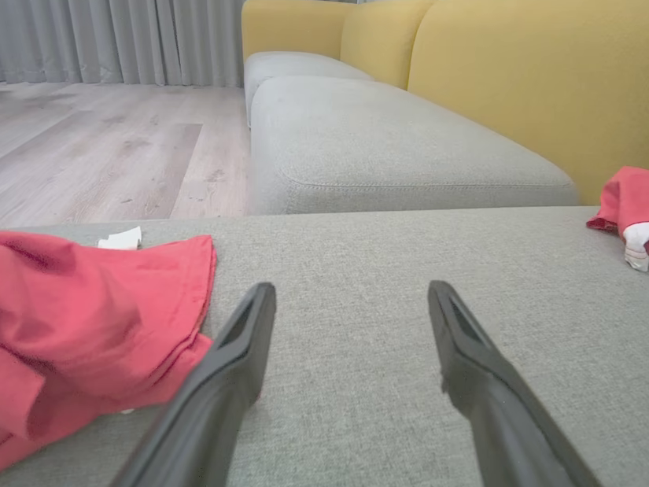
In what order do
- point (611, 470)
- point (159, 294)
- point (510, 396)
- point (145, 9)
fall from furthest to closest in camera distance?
point (145, 9)
point (159, 294)
point (611, 470)
point (510, 396)

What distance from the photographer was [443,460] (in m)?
0.153

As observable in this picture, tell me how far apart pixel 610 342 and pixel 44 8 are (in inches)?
151.70

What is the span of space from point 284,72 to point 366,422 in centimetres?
160.1

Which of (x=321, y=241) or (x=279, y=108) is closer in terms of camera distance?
(x=321, y=241)

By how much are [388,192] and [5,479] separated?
1.699 feet

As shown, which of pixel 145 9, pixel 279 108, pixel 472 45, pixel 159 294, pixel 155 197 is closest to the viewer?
pixel 159 294

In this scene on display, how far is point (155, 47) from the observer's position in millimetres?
3127

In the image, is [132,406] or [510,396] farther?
[132,406]

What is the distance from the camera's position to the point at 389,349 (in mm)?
206

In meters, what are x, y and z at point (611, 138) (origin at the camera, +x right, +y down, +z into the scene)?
(0.516, -0.191, 0.659)

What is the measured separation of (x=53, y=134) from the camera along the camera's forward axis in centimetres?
186.3

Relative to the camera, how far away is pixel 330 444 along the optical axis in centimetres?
15.9

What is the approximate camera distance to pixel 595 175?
69.0cm

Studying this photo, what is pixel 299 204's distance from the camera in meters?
0.572

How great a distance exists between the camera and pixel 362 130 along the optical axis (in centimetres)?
73.2

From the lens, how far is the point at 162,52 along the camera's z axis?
3157mm

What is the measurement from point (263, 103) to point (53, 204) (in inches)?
28.34

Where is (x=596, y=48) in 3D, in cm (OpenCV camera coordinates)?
(51.0, -36.7, 69.1)

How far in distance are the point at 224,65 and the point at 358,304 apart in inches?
137.87

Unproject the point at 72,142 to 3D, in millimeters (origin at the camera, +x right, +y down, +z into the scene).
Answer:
(-1111, -445, 1776)

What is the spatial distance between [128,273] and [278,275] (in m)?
0.092

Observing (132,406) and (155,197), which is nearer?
(132,406)
